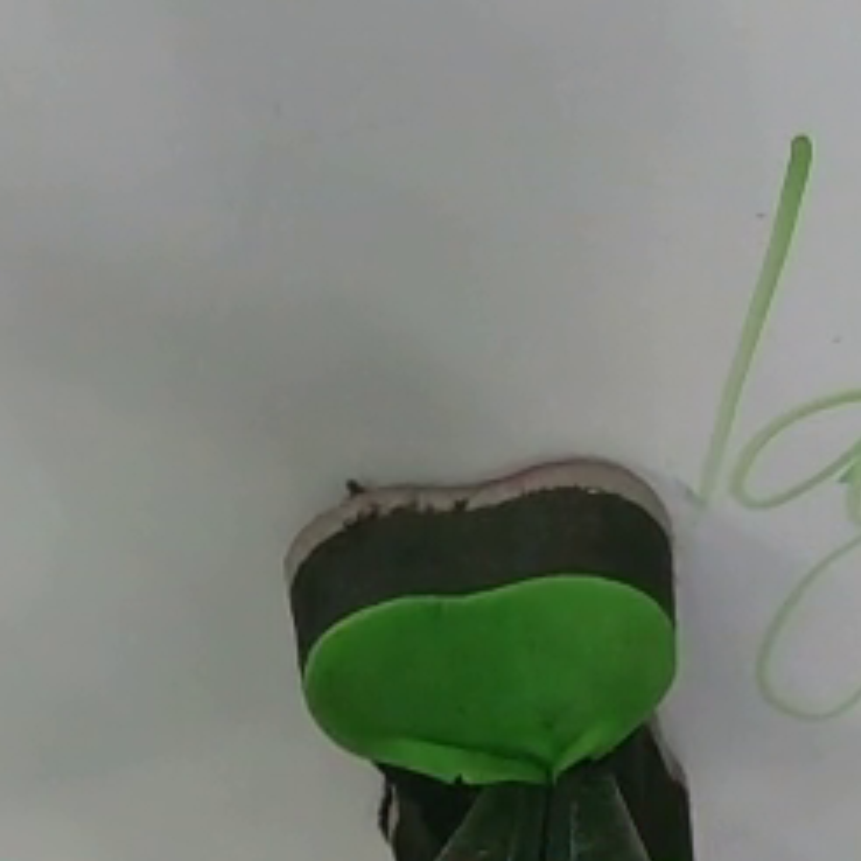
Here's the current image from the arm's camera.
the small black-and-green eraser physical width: 36 millimeters
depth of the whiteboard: 105 millimeters
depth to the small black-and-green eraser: 127 millimeters
